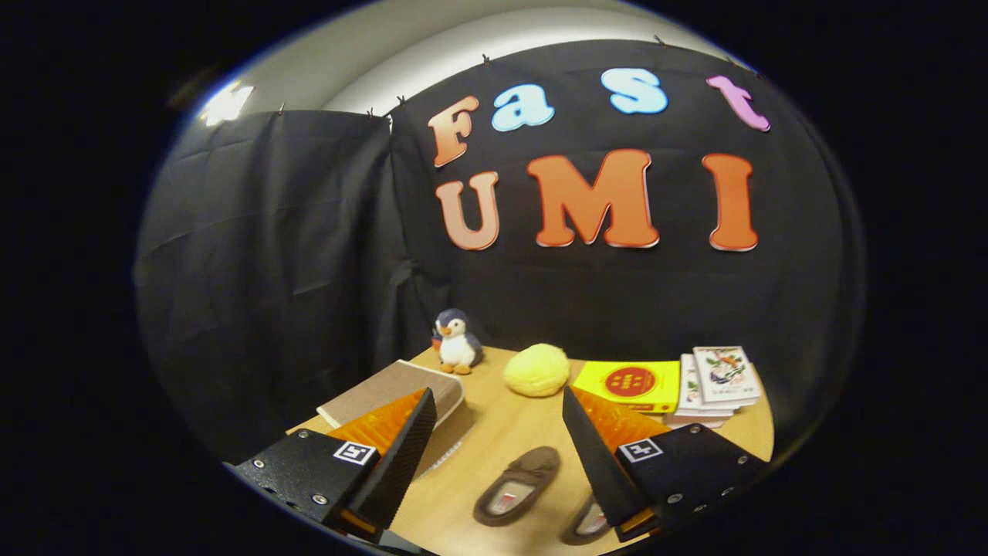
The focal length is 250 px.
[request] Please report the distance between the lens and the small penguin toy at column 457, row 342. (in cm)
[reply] 75.8 centimeters
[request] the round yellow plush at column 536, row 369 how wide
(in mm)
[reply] 167 millimeters
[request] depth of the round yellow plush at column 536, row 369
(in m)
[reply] 0.581 meters
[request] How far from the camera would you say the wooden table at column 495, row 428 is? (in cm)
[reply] 50.1 centimeters
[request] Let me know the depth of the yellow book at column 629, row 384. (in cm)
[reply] 50.3 centimeters
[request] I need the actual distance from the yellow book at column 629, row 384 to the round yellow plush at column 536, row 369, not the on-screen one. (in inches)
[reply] 9.1 inches
